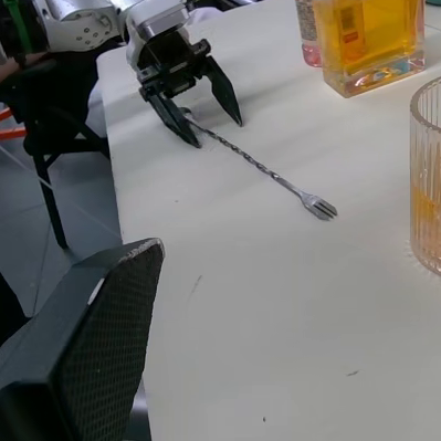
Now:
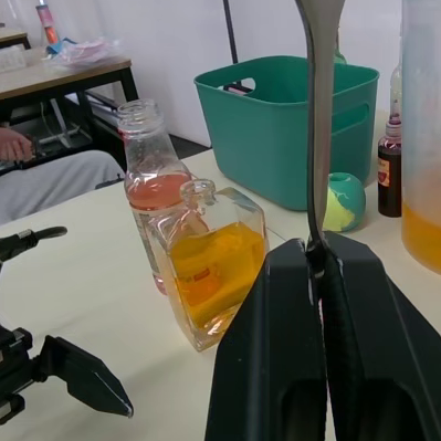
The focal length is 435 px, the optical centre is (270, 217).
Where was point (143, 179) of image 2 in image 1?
out of view
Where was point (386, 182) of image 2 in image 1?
out of view
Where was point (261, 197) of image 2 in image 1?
hidden
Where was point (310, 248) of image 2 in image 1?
on the gripper
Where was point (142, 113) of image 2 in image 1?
out of view
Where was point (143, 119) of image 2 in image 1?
out of view
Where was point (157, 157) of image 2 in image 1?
out of view
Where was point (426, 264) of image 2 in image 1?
out of view
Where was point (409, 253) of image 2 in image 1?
out of view
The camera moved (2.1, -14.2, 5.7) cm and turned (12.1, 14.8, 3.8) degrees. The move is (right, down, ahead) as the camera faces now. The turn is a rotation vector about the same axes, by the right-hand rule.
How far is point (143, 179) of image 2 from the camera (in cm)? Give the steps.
Same point in image 1: out of view, so can't triangulate
Depth ≈ 39.5 cm
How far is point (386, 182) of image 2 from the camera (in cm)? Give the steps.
Same point in image 1: out of view, so can't triangulate
Depth ≈ 50.3 cm
